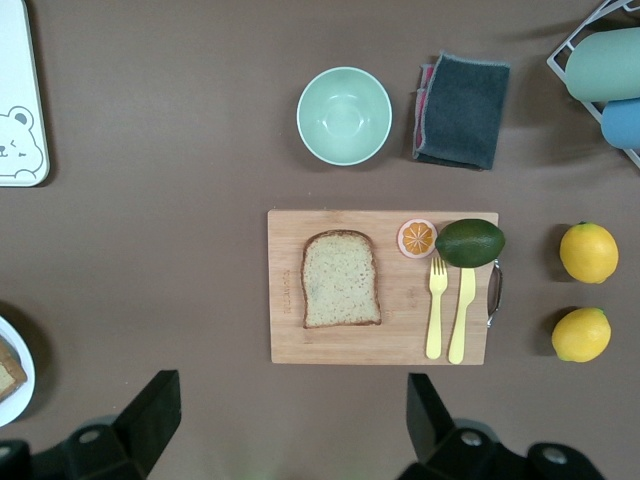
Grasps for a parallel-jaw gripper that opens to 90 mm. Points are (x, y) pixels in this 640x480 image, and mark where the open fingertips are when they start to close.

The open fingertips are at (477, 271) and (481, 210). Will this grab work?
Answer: Yes

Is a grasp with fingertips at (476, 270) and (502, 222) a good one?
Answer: Yes

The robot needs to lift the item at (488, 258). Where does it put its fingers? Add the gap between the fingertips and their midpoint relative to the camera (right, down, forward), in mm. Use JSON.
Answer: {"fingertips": [[467, 211], [467, 271]], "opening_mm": 83, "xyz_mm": [196, 0, 524]}

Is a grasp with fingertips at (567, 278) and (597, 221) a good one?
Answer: Yes

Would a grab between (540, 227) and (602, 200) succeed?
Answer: No

